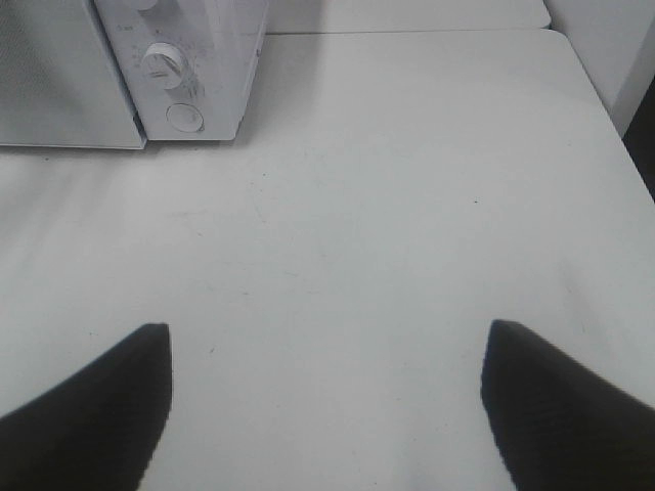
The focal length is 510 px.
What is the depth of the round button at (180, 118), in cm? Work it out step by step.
Physical size ≈ 3.5 cm
Endpoints: (167, 118), (202, 118)
Size in pixels = 202 - 167 = 35 px
Depth = focal length × physical size / size in pixels = 510 × 3.5 / 35 = 51.0 cm
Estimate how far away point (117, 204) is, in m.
0.499
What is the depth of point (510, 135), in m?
0.545
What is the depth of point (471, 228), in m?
0.461
